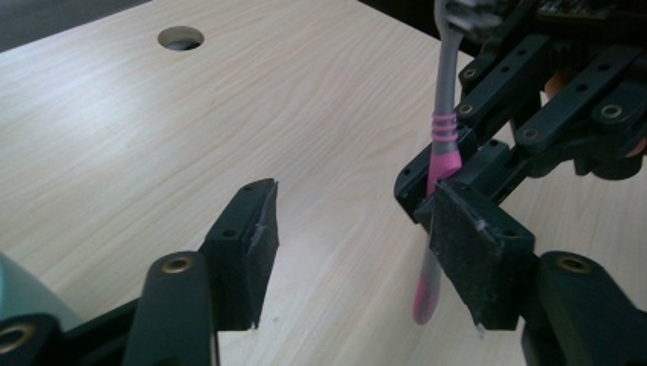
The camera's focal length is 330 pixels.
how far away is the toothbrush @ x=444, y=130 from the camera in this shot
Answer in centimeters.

12.5 centimeters

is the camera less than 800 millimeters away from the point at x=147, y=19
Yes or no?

yes

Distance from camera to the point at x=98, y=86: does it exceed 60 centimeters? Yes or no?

no

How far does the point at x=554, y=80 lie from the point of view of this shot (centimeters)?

15.1 centimeters

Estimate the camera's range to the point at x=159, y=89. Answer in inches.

12.7 inches

